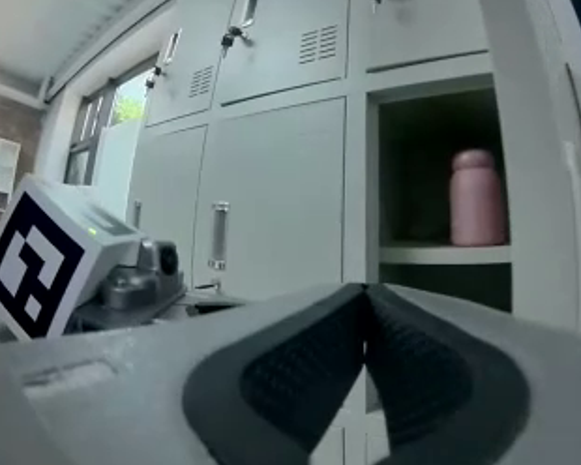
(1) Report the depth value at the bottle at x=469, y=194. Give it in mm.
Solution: It's roughly 332 mm from the lens.
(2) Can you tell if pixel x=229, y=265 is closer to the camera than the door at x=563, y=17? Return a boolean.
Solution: false
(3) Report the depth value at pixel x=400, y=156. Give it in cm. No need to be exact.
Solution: I'd estimate 44 cm.
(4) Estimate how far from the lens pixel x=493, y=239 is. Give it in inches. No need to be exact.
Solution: Its depth is about 12 in.
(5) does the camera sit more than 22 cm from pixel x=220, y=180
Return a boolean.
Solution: true
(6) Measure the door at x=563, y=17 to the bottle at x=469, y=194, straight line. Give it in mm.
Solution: Somewhere around 269 mm.
